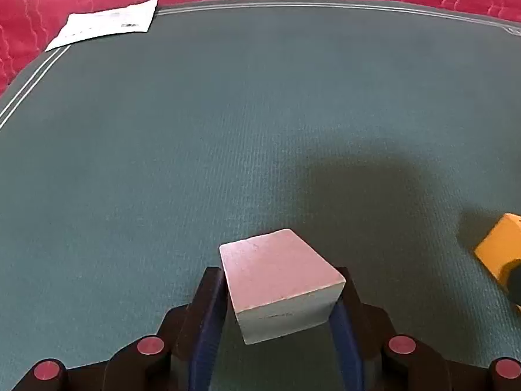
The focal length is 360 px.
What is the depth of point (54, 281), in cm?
15.8
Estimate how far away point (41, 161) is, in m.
0.23
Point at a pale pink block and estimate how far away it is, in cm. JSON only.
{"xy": [282, 287], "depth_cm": 9.7}
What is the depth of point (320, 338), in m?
0.14
